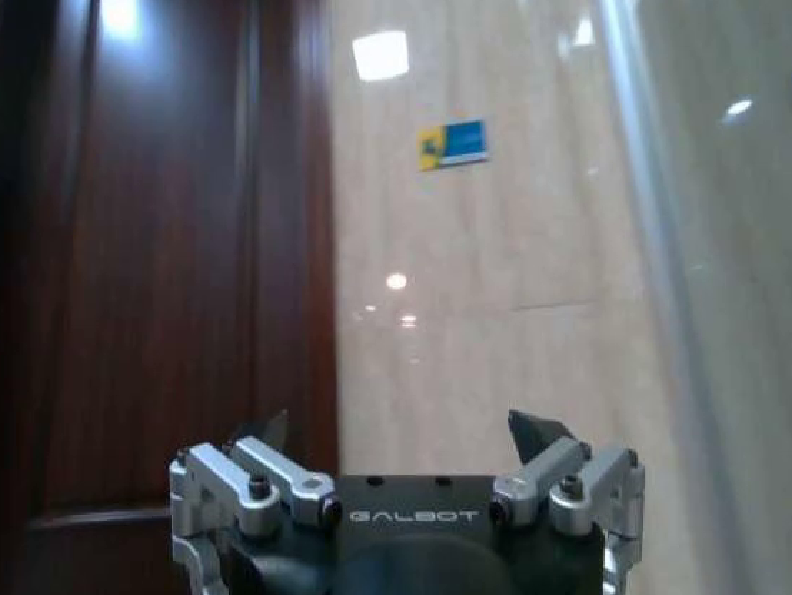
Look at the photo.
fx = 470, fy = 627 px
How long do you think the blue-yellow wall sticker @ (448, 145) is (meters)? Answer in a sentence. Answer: A ruler laid along the blue-yellow wall sticker @ (448, 145) would read about 0.113m.
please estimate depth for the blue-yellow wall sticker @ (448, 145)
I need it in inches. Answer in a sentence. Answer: The distance from the camera to the blue-yellow wall sticker @ (448, 145) is 32.1in.
